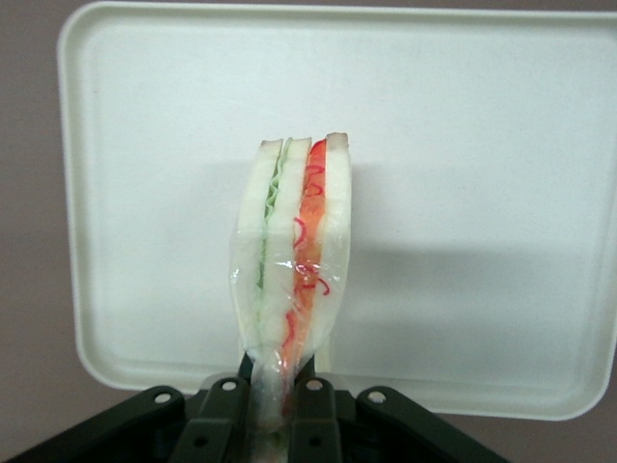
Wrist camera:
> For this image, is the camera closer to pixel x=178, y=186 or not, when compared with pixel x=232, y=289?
No.
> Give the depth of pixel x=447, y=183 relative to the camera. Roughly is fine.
252 mm.
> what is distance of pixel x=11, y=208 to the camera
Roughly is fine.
277 mm.
